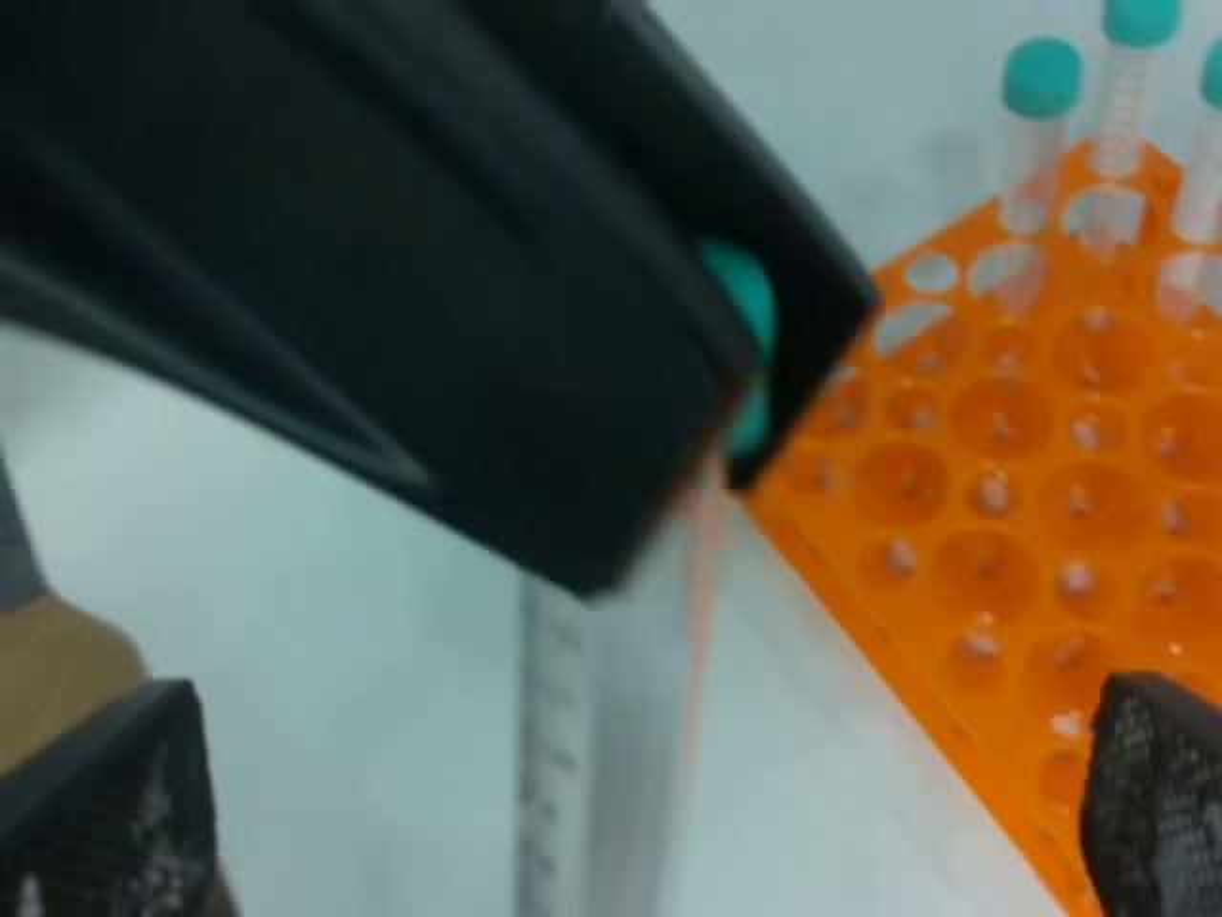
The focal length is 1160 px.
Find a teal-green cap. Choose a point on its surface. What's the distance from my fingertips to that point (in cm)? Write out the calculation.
Where the fingertips would meet: pixel (639, 749), depth ≈ 12.0 cm
Teal-green cap: pixel (1041, 90), depth ≈ 32.8 cm
Forward = object depth − fingertip depth = 32.8 − 12.0 = 20.8 cm
Right of the fingertips ≈ 11.6 cm
Down from the fingertips ≈ -13.3 cm
Total distance = √(forward² + right² + down²) = √(20.8² + 11.6² + (-13.3)²) = 27.3 cm
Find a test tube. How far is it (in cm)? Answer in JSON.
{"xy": [1131, 67], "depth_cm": 35.1}
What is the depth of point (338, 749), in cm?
39.4
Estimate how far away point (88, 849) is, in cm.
10.2
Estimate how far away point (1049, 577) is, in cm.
32.3
